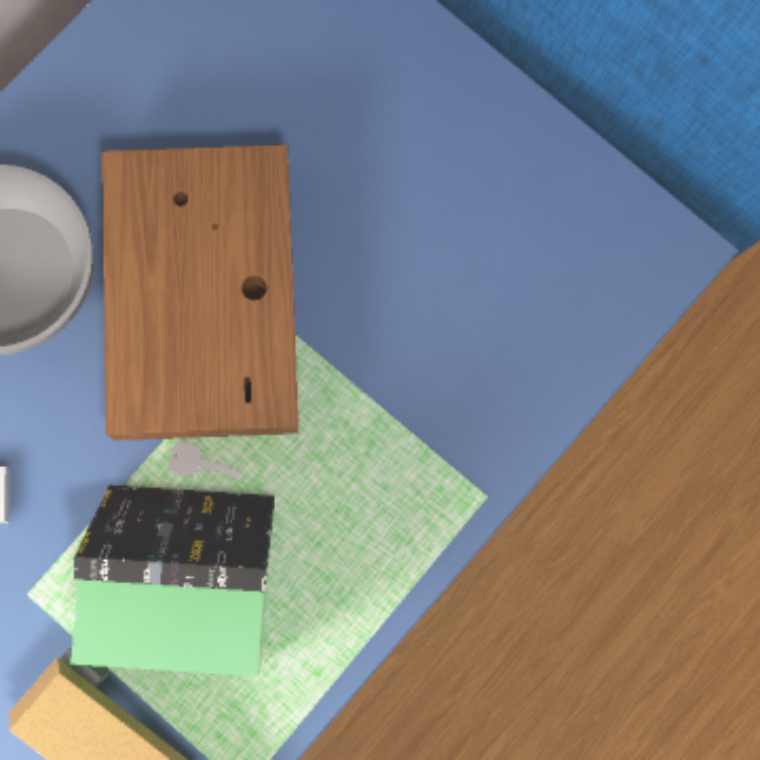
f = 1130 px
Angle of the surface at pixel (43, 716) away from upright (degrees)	71
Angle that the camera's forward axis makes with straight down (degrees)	10
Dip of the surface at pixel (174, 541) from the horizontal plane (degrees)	64
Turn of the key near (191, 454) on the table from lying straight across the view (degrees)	16
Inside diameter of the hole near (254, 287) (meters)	0.019
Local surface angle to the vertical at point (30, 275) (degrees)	90
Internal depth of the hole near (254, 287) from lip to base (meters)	0.030
